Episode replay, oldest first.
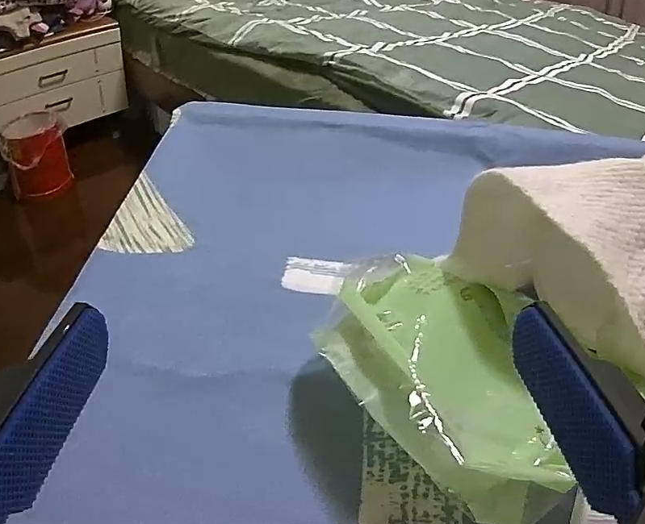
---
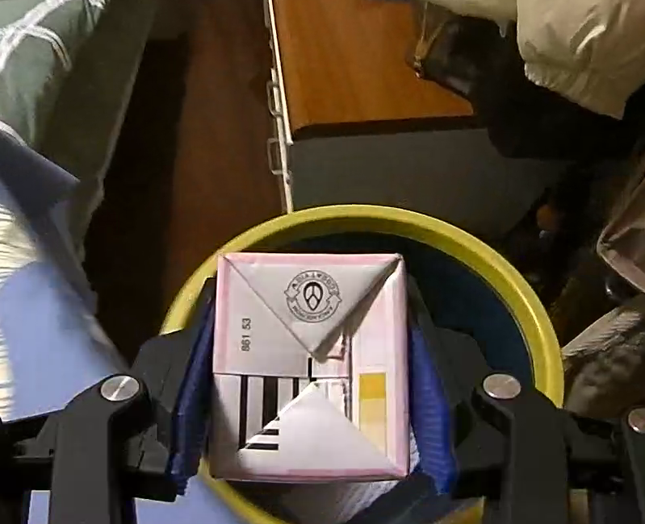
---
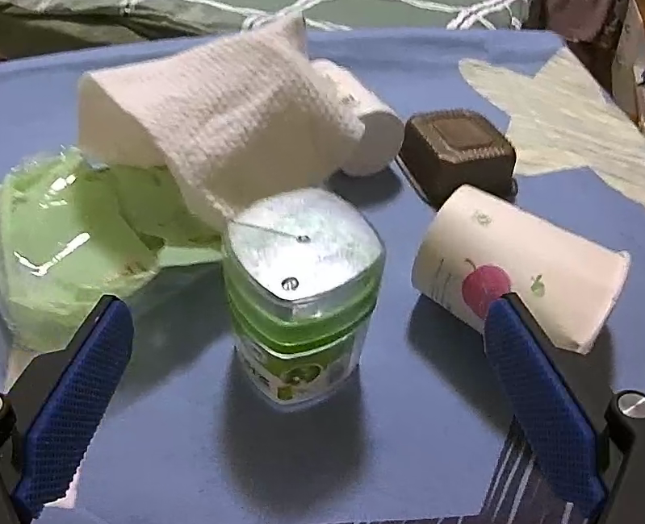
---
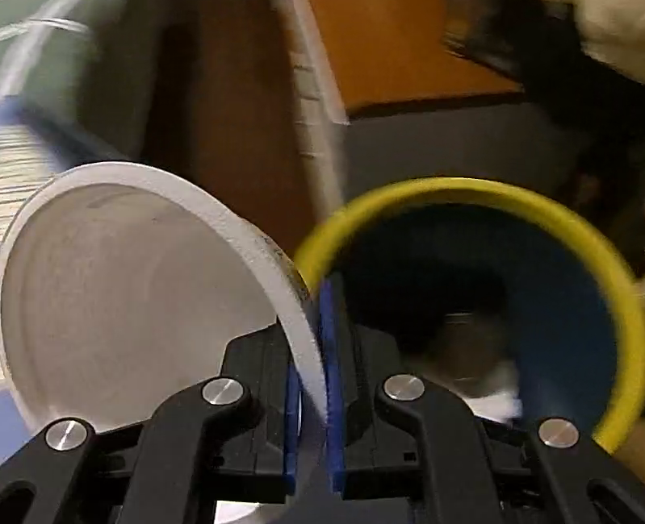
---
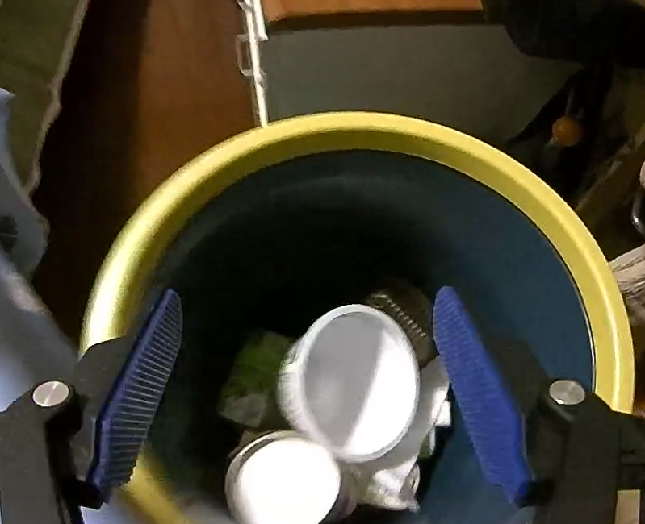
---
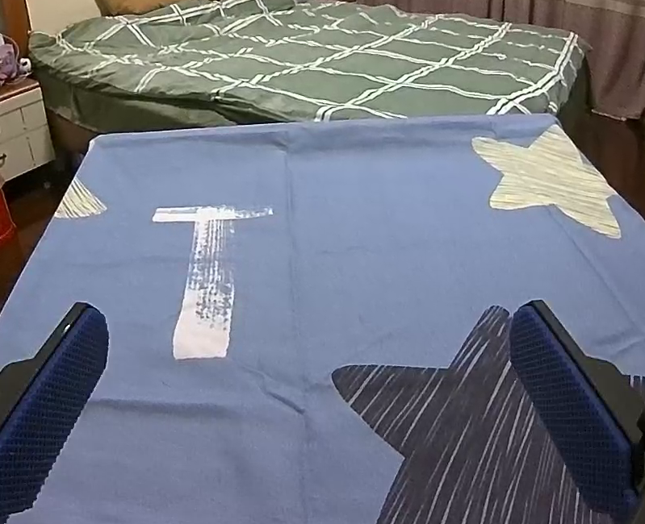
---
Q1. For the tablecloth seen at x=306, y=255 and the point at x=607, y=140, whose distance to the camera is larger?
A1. The point at x=607, y=140.

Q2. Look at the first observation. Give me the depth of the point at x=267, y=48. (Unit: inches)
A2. 45.5 in.

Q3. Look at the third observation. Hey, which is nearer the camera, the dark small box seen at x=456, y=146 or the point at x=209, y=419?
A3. The point at x=209, y=419.

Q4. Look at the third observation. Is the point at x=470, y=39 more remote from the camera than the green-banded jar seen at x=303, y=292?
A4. Yep.

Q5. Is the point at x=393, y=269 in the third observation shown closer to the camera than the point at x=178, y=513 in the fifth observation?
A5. Nope.

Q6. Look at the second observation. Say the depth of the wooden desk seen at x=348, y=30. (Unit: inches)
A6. 30.1 in.

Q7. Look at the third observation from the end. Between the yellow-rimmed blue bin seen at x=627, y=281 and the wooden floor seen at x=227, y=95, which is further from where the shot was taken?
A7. The wooden floor.

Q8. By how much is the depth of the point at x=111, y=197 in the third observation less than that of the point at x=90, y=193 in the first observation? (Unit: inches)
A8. 54.0 in.

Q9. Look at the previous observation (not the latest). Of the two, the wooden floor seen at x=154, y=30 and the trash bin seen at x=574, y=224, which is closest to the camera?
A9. The trash bin.

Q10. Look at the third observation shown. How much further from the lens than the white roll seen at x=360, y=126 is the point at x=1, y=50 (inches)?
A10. 39.3 in.

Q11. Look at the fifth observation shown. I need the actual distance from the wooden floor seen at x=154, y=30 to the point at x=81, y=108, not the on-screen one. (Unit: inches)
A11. 14.5 in.

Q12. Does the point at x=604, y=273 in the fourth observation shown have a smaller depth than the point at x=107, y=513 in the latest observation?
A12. Nope.

